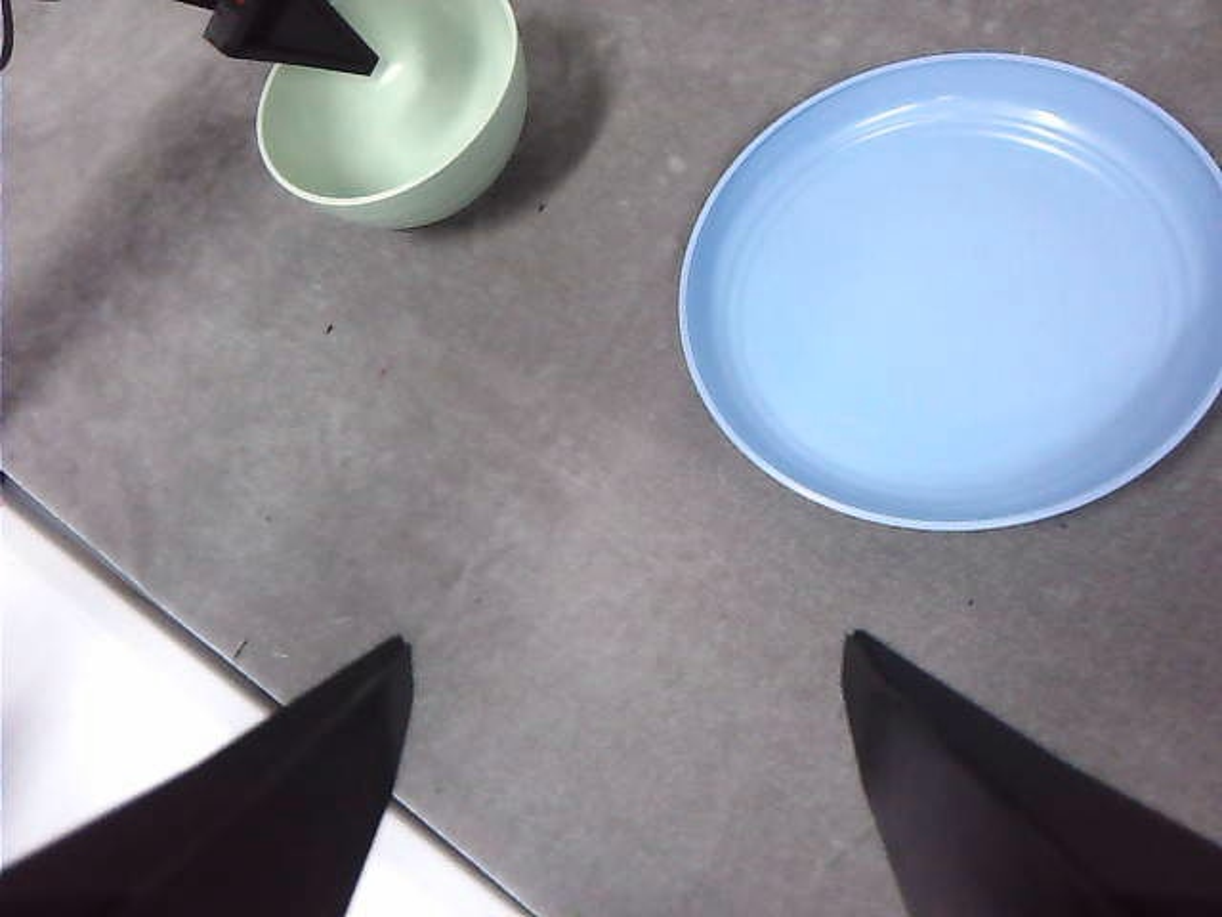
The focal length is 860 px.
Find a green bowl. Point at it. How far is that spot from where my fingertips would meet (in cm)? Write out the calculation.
Where the fingertips would meet: at (633, 662), depth ≈ 12.3 cm
Green bowl: at (392, 148), depth ≈ 43.6 cm
Ahead = object depth − fingertip depth = 43.6 − 12.3 = 31.3 cm
Right of the fingertips ≈ -11.9 cm
Down from the fingertips ≈ -18.5 cm
Total distance = √(ahead² + right² + down²) = √(31.3² + (-11.9)² + (-18.5)²) = 38.3 cm
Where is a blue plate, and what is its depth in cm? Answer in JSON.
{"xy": [951, 285], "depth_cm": 34.6}
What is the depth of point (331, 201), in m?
0.372
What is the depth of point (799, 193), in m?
0.374
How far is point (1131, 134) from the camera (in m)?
0.329
